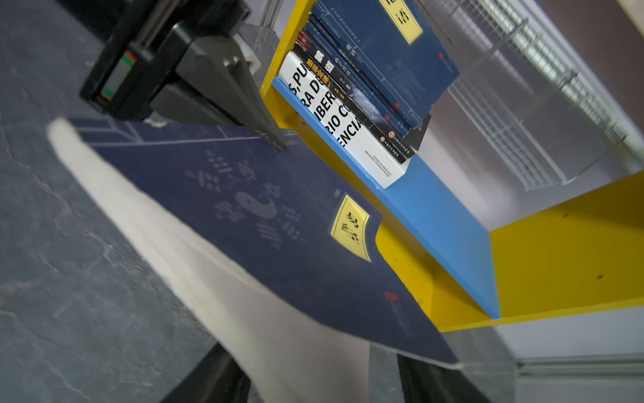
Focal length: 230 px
### Could you work out how the yellow label seen at (403, 23) must move to reach the top navy book seen at (383, 32), in terms of the camera's left/right, up/down and forward/back? Round it.
left 0.03 metres; down 0.02 metres; back 0.01 metres

### Does the claw lie to the left of the blue board seen at (419, 199) here?
yes

### In the image, to move the yellow label seen at (403, 23) to the blue board seen at (419, 199), is the direction down or up?
down

